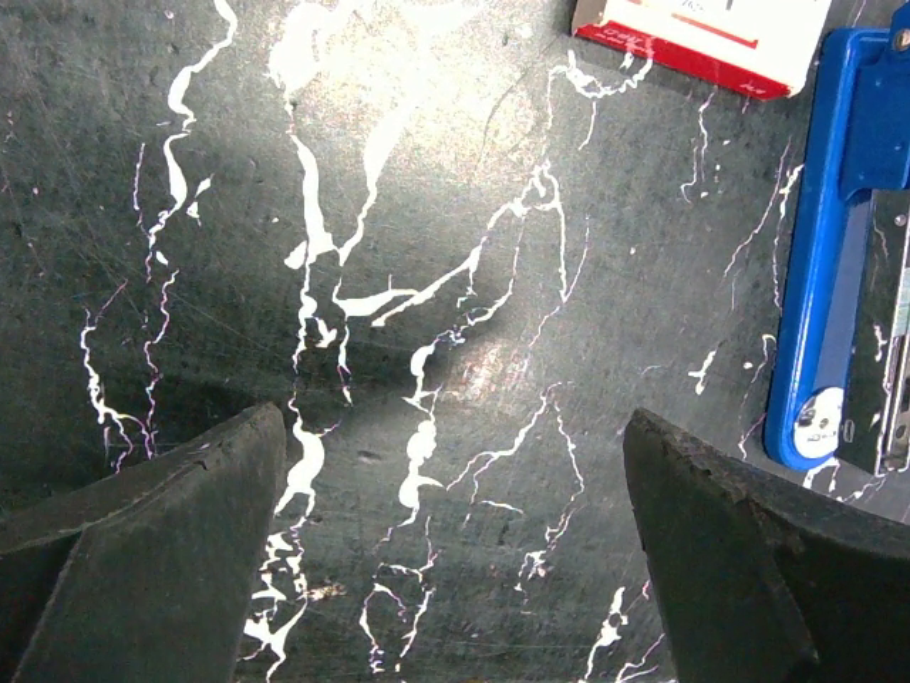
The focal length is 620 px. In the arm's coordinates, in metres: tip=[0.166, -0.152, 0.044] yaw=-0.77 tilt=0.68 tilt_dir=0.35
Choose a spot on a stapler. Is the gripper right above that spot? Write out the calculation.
Stapler: pixel (892, 78)
Spot straight below the gripper: (415, 380)
Gap right in the image ≈ 0.137 m
Gap up in the image ≈ 0.086 m
Image right, in the arm's axes = (cos(yaw), sin(yaw)) = (cos(-0.77), sin(-0.77)) = (0.718, -0.696)
Image up, in the arm's axes = (-sin(yaw), cos(yaw)) = (0.696, 0.718)
Move = gap right × image right + gap up × image up = 0.137 × (0.718, -0.696) + 0.086 × (0.696, 0.718) = (0.158, -0.034) m
Goal = tip + move = (0.166, -0.152) + (0.158, -0.034) = (0.324, -0.186) m
Length of the move = √(0.158² + (-0.034)²) = 0.162 m
Lined up (within 0.02 m)? 0.162 ≥ 0.02, so no
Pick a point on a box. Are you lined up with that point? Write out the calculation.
Box: pixel (741, 43)
Spot straight below the gripper: (415, 380)
Gap right in the image ≈ 0.086 m
Gap up in the image ≈ 0.091 m
Image right, in the arm's axes = (cos(yaw), sin(yaw)) = (cos(-0.77), sin(-0.77)) = (0.718, -0.696)
Image up, in the arm's axes = (-sin(yaw), cos(yaw)) = (0.696, 0.718)
Move = gap right × image right + gap up × image up = 0.086 × (0.718, -0.696) + 0.091 × (0.696, 0.718) = (0.125, 0.005) m
Goal = tip + move = (0.166, -0.152) + (0.125, 0.005) = (0.291, -0.147) m
Length of the move = √(0.125² + 0.005²) = 0.125 m
Lined up (within 0.02 m)? 0.125 ≥ 0.02, so no
